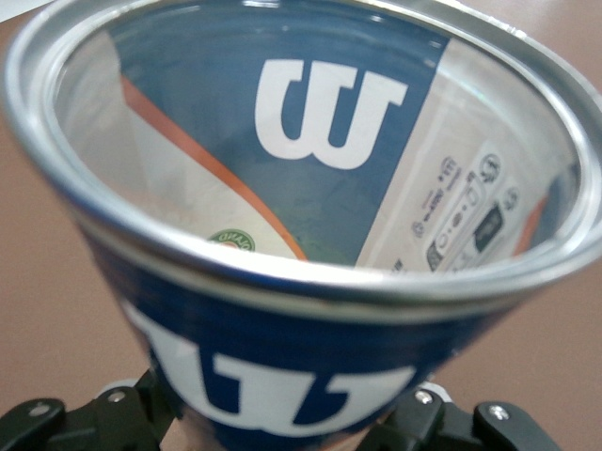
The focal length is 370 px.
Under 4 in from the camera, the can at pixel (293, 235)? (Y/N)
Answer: N
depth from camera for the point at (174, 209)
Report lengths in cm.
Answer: 15.2 cm
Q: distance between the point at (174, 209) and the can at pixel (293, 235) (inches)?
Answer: 2.6 in
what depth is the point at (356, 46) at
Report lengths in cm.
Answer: 14.1 cm
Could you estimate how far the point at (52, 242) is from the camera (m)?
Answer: 0.257 m
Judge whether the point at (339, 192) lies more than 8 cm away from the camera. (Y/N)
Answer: Y
